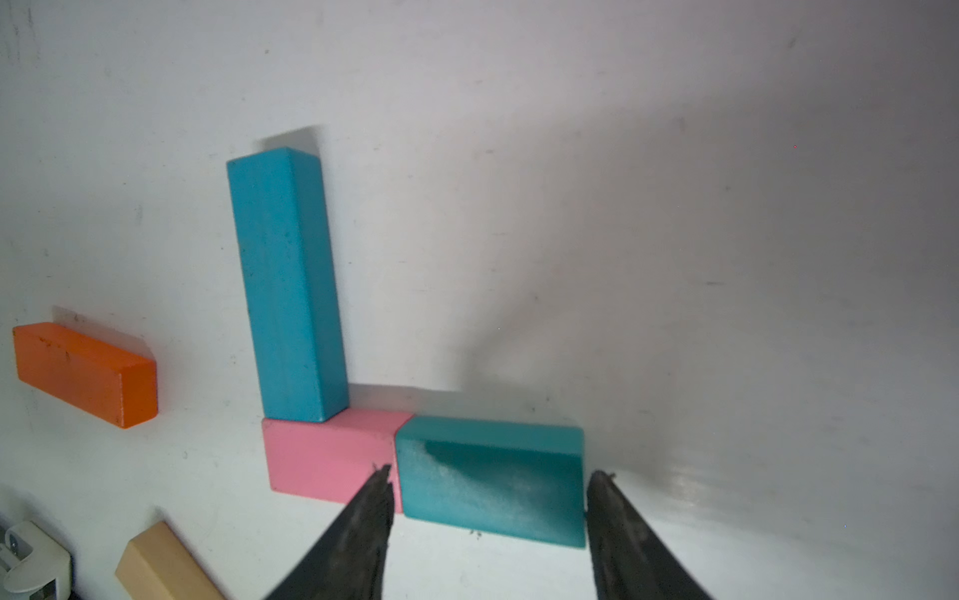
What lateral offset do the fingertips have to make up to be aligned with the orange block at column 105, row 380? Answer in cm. Left by 17.5 cm.
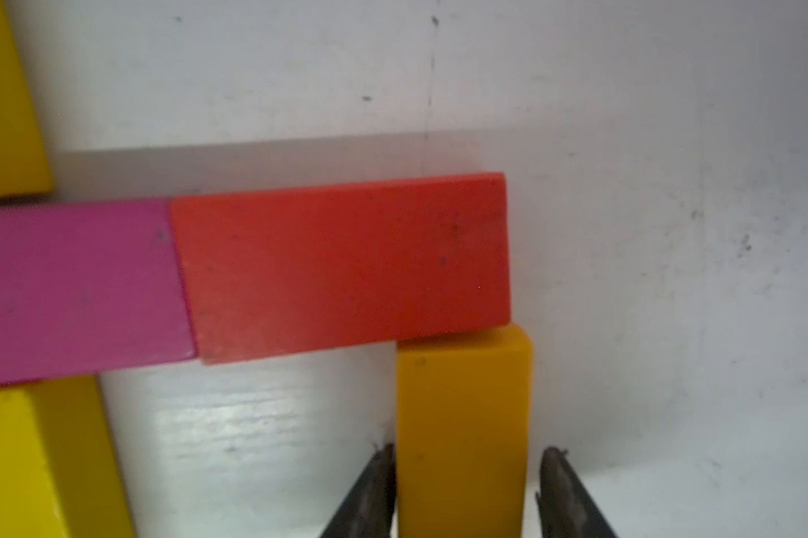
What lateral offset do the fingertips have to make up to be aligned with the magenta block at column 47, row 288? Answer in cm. Left by 7.0 cm.
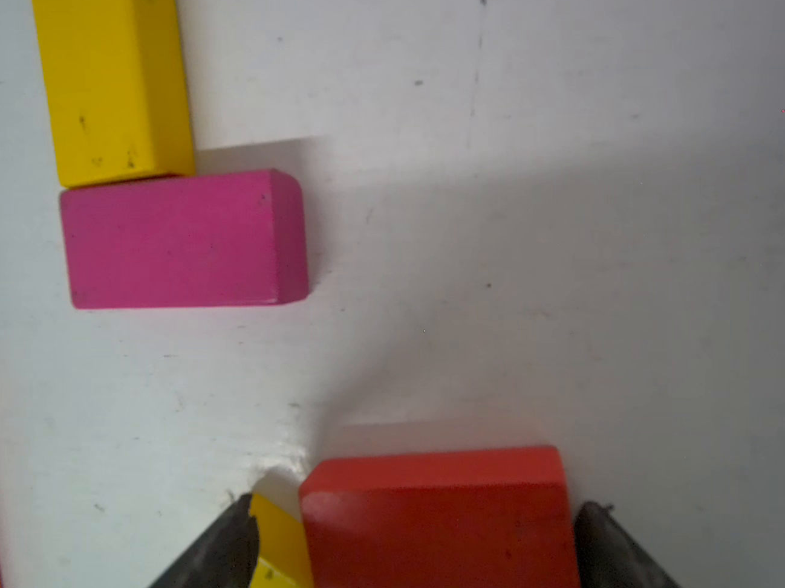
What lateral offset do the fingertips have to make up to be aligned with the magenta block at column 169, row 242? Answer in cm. Left by 5.9 cm.
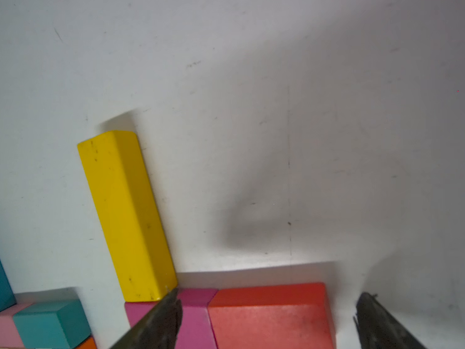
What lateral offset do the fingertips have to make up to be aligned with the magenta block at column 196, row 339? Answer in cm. Left by 4.1 cm.
